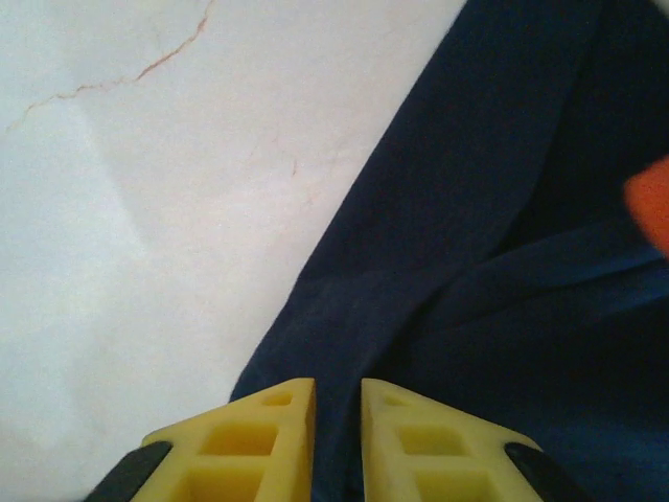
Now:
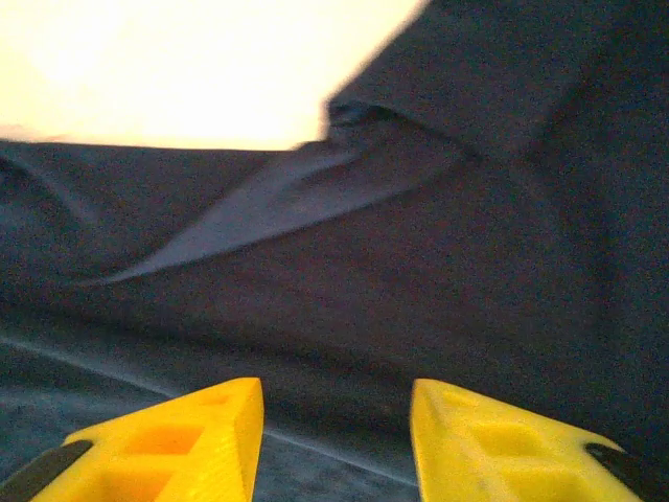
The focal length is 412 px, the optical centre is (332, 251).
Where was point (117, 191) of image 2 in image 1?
out of view
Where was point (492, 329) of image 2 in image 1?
out of view
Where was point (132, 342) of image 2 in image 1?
out of view
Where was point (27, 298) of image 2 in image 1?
out of view
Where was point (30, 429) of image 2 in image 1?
out of view
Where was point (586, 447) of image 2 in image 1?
on the gripper
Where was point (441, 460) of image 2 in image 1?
on the gripper
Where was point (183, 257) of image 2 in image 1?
out of view
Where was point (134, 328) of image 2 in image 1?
out of view
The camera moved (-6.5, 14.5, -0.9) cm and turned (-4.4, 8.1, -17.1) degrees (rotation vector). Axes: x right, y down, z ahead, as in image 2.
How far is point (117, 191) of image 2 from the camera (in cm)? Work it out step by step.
Same point in image 1: out of view, so can't triangulate
Depth ≈ 21.8 cm
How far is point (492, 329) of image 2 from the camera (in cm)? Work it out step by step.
Same point in image 1: out of view, so can't triangulate
Depth ≈ 18.3 cm
